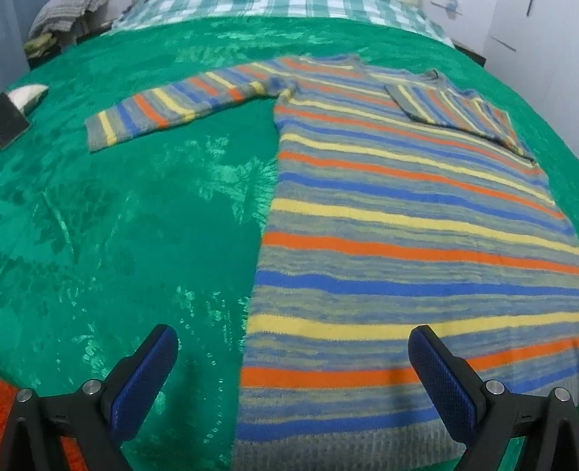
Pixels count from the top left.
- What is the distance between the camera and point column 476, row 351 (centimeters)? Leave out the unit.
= 12.9
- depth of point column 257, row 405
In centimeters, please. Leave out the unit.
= 10.9
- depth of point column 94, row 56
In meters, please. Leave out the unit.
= 0.491
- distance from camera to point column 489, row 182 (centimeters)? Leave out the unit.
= 23.1
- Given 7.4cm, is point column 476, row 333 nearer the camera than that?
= no
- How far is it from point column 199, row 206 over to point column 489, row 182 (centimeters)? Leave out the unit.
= 27.5
